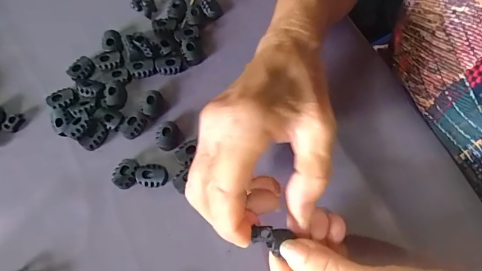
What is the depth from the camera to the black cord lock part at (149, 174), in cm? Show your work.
Edges: (134, 176), (169, 176)
True span across the view ≈ 2.6 cm
Apparent span = 169 − 134 = 35 px
Focal length ≈ 360 px
Depth = focal length × true span ÷ apparent span = 360 × 2.6 ÷ 35 = 26.7 cm
